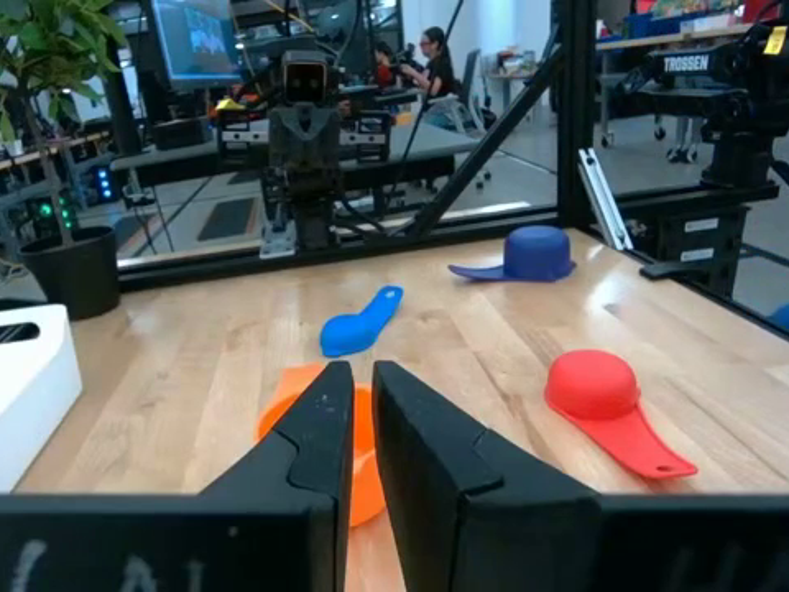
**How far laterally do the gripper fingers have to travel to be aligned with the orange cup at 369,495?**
Right: 2.0 centimeters.

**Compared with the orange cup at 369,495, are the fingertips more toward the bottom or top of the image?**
Top.

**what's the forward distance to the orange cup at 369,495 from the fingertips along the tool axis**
16.1 centimeters.

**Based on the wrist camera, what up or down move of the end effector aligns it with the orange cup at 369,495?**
Down: 16.1 centimeters.

